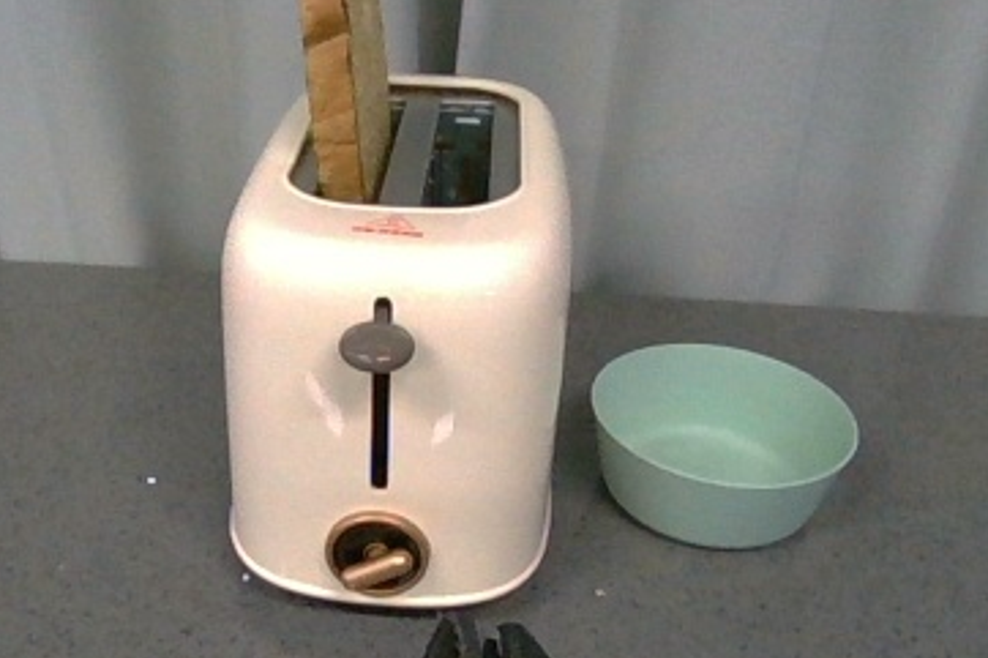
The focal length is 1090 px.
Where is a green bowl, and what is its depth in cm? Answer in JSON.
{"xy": [724, 443], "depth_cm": 54.8}
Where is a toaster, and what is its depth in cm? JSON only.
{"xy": [391, 320], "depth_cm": 35.9}
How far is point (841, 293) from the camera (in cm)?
69.0
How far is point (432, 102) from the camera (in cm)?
50.9
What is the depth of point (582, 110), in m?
0.65
